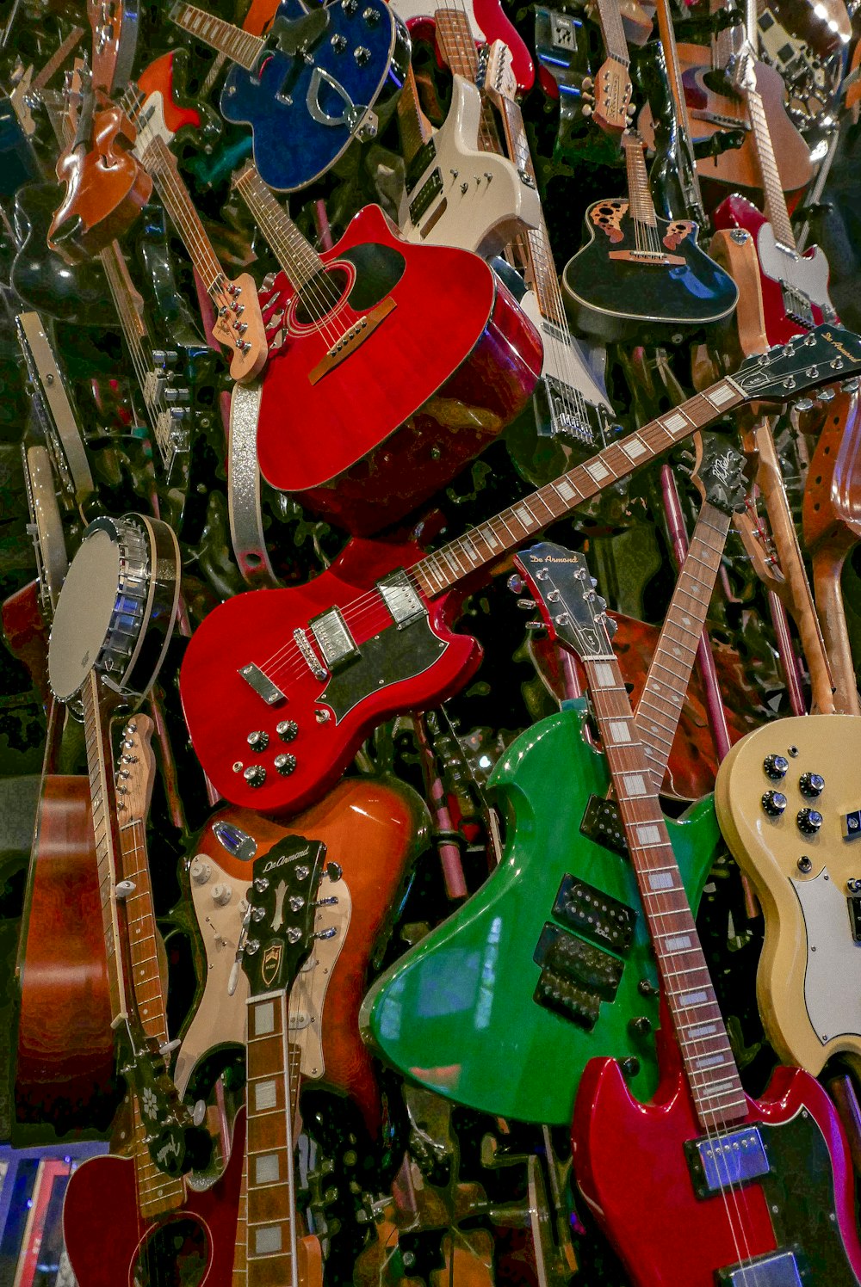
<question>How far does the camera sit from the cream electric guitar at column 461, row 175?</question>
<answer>Approximately 7.5 ft</answer>
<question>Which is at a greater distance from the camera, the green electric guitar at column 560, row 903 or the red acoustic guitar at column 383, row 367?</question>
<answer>The red acoustic guitar</answer>
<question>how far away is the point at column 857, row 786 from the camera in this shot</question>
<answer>Approximately 6.8 ft</answer>
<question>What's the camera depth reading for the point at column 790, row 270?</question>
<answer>Approximately 8.8 ft</answer>
